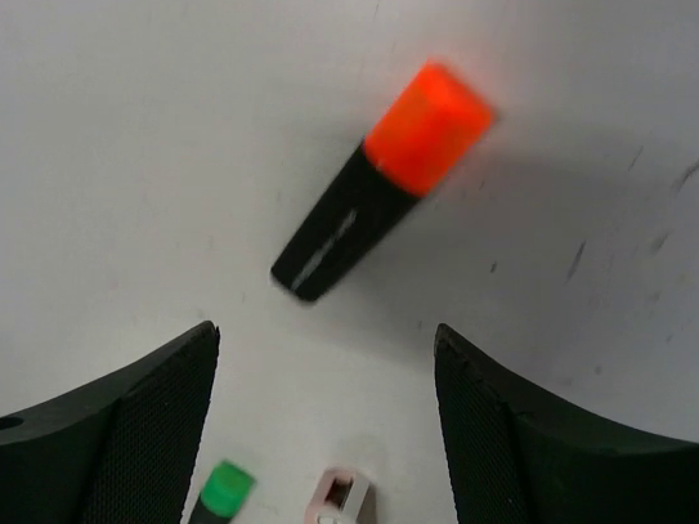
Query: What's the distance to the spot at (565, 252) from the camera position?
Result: approximately 17.4 cm
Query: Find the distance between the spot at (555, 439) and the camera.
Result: approximately 6.7 cm
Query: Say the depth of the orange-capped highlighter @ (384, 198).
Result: approximately 16.9 cm
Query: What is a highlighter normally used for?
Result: Marking important text
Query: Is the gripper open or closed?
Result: The gripper is open.
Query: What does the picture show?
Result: Two dark gripper fingers frame a scuffed pale surface with a black and orange highlighter, a partly visible green-ended item and a small pale object with an opening.
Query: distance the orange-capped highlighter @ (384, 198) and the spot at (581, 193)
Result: approximately 6.3 cm
